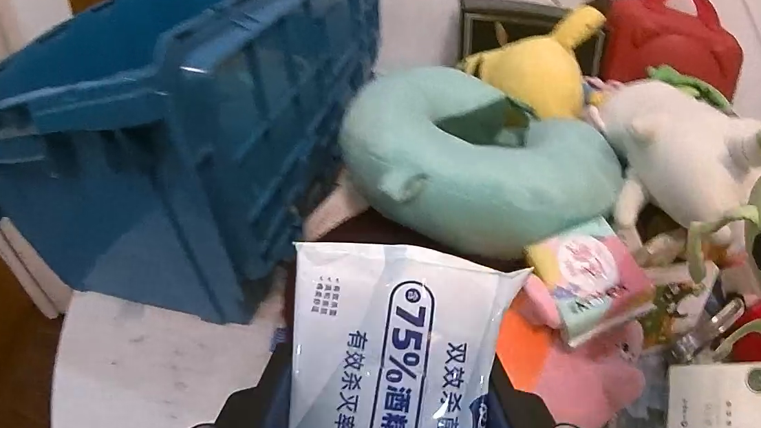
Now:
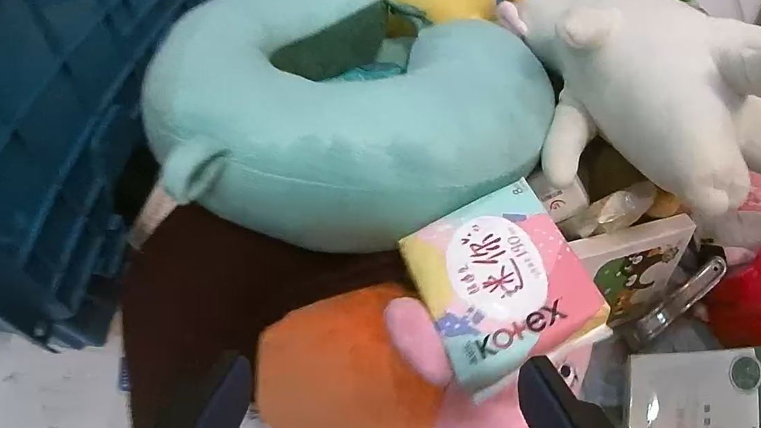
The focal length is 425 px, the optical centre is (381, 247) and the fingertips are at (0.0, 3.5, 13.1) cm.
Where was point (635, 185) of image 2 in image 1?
[673, 232]
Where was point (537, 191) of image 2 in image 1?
[611, 226]
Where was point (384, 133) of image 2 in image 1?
[521, 179]
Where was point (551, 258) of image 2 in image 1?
[620, 260]
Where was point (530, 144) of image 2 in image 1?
[607, 199]
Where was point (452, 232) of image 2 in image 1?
[559, 242]
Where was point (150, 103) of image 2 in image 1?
[355, 138]
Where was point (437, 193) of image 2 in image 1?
[553, 219]
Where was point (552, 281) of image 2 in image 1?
[621, 272]
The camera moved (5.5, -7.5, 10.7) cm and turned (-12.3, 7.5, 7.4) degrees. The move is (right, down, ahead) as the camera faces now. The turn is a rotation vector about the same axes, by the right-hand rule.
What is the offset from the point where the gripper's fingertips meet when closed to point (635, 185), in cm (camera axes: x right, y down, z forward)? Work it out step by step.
In image 1: (673, 232)
Lens distortion: large, but it has little effect on this depth
Without the rotation = (673, 232) rotated by (12.3, -7.5, -7.4) degrees = (597, 110)
Disparity in y = 110 - 185 = -75 px
Pixels from centre = 110 - 247 = -137 px
Depth = (focal length × move down - pixels from centre × move ahead) / disparity = (425 × (-7.5) - (-137) × 10.7) / (-75) = (-3187.5 - (-1465.9)) / (-75) = -1721.6 / (-75) = 23.0 cm
Right of the camera ≈ 15.9 cm
Down from the camera ≈ -3.9 cm
From the fingertips = (right, down, depth) - fingertips = (15.9, -3.9, 23.0) - (0.0, 3.5, 13.1) = (15.9, -7.4, 9.9) cm
Between the fingers? no
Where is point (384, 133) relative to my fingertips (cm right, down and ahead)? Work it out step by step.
In image 1: (521, 179)
Lens distortion: too large to triangulate
Estimated depth ≈ 19.0 cm
Right of the camera = (x - centre x) × depth / focal length = (384 - 381) × 19.0 / 425 = 0.1 cm
Down from the camera = (y - centre y) × depth / focal length = (133 - 247) × 19.0 / 425 = -5.1 cm
From the fingertips = (right, down, depth) - fingertips = (0.1, -5.1, 19.0) - (0.0, 3.5, 13.1) = (0.1, -8.6, 5.9) cm
Between the fingers? no
